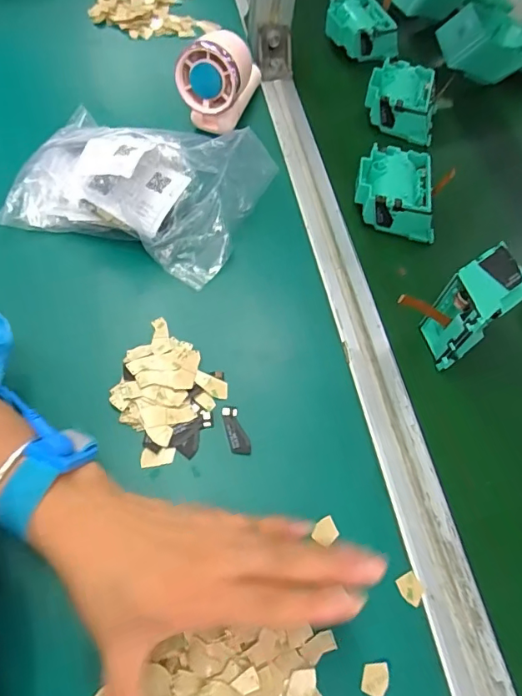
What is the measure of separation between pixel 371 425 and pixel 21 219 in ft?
1.050

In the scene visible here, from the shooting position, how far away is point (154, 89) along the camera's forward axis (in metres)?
0.602

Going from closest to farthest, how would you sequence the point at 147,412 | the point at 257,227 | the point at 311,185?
the point at 147,412 < the point at 257,227 < the point at 311,185

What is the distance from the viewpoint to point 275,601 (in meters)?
0.239

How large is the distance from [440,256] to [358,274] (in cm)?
9.1

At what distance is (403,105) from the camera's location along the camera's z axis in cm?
49.9

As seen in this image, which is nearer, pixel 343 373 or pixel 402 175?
pixel 343 373

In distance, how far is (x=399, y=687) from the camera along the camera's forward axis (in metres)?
0.279

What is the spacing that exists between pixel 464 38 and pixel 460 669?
0.619 meters

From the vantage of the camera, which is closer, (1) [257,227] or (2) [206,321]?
(2) [206,321]

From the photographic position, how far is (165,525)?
0.263 meters

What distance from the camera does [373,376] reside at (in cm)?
37.7

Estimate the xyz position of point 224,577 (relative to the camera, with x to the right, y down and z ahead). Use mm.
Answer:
(-18, 114, 246)

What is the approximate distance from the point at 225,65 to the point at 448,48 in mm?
312

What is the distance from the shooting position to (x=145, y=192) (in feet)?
1.293

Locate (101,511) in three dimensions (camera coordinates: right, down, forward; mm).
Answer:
(-84, 86, 260)

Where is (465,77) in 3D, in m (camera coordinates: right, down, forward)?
(0.246, -0.325, 0.595)

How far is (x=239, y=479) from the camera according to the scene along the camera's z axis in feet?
1.082

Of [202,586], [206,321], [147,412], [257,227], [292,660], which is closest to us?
[202,586]

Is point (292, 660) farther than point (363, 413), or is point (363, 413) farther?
point (363, 413)

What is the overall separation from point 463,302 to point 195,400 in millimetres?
203

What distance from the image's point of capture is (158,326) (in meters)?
0.378

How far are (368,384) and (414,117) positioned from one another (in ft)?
1.006
